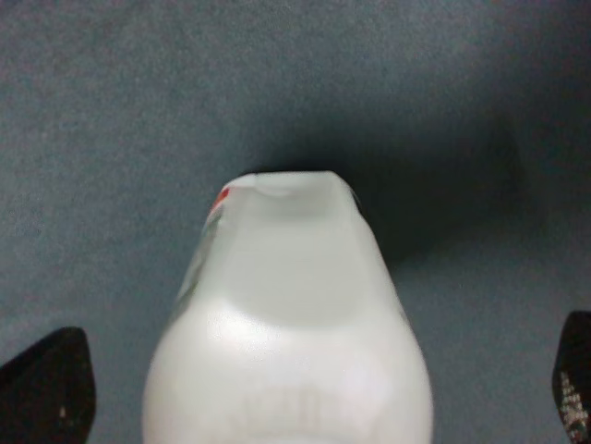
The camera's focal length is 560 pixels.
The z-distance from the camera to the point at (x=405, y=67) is 19 cm.
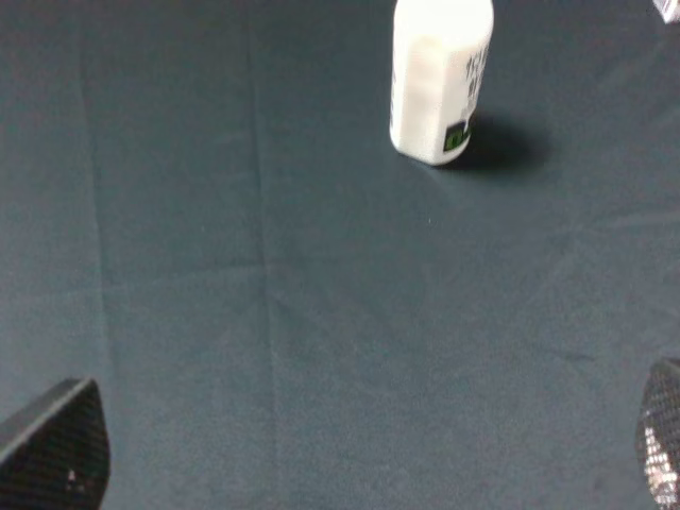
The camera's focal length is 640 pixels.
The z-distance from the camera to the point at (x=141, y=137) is 46 cm.
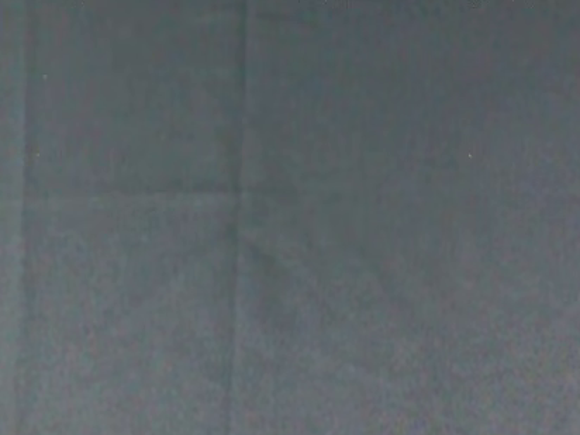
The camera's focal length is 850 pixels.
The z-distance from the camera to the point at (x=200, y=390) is 36 cm.
